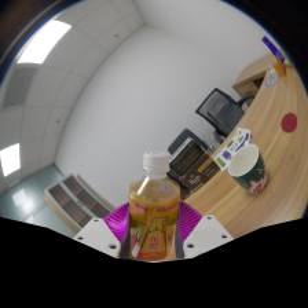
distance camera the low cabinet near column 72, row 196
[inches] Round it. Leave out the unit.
63
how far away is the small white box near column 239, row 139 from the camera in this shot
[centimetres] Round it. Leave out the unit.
41
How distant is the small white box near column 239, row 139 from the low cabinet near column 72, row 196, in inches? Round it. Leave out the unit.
89
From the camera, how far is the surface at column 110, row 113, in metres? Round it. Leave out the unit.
1.66
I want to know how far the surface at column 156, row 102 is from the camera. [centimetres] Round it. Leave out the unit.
154
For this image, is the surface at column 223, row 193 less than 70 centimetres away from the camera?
Yep.
